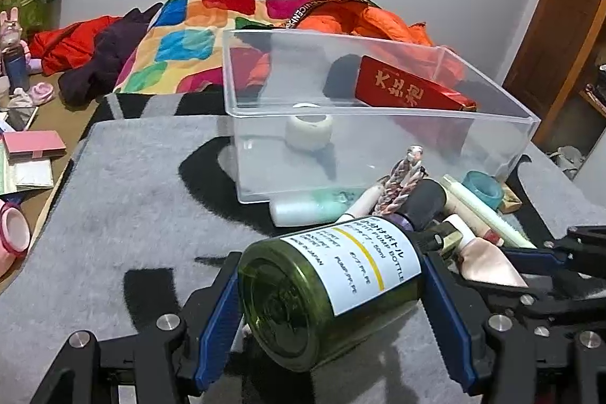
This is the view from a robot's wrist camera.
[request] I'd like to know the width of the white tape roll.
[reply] 2.7 cm.
